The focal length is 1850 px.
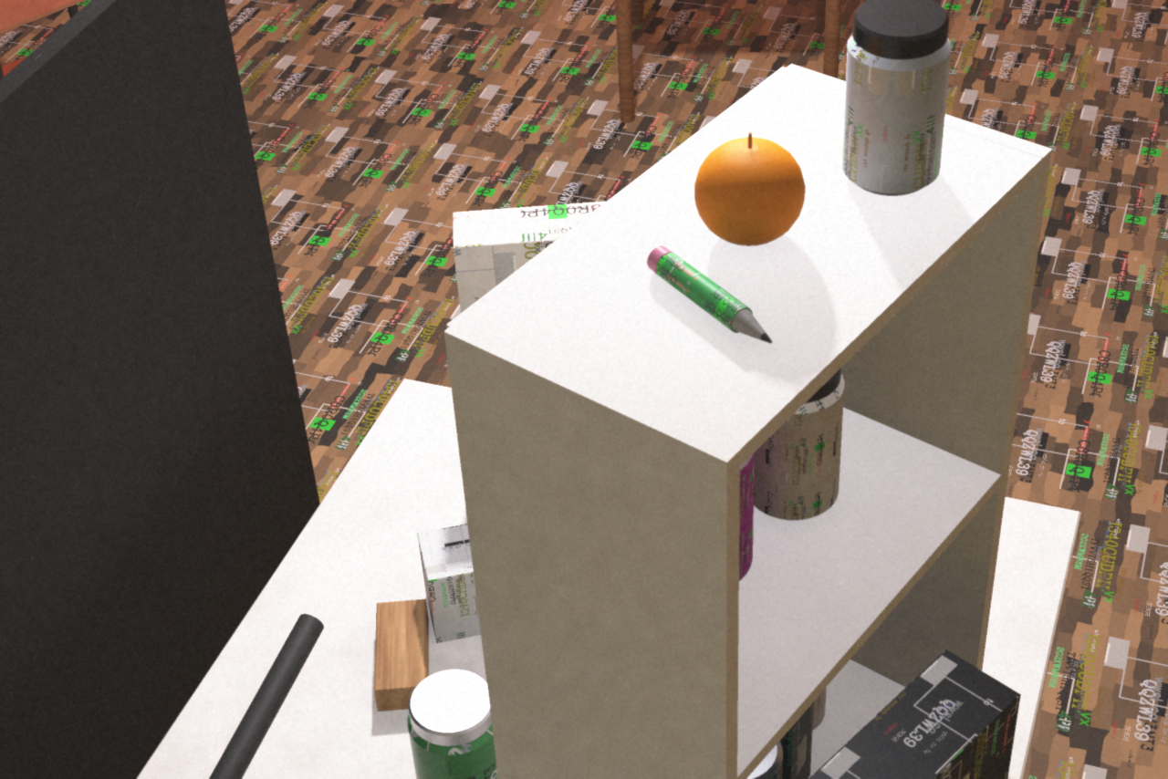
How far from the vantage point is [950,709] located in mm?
1265

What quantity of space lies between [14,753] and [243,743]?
0.294 meters

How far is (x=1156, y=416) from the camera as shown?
9.162 feet

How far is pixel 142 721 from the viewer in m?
1.783

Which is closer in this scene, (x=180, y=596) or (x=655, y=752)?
(x=655, y=752)

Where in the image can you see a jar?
[895, 96]

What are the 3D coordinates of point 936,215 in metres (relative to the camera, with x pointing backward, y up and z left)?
(-1.114, 0.105, -0.212)

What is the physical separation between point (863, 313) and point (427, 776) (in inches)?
21.19

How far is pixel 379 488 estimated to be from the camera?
1.764 meters

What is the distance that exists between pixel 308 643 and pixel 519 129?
7.121ft

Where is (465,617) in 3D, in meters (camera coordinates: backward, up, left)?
(-1.593, -0.196, 0.102)

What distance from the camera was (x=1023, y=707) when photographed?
1.521 m

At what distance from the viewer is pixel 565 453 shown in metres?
1.038

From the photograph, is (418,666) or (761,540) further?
(418,666)

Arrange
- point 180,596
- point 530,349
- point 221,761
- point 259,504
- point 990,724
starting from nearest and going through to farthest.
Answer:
point 530,349, point 990,724, point 221,761, point 180,596, point 259,504

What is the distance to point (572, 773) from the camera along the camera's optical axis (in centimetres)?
123.1

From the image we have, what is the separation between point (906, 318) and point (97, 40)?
69.4cm

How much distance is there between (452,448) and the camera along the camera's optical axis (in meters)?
1.804
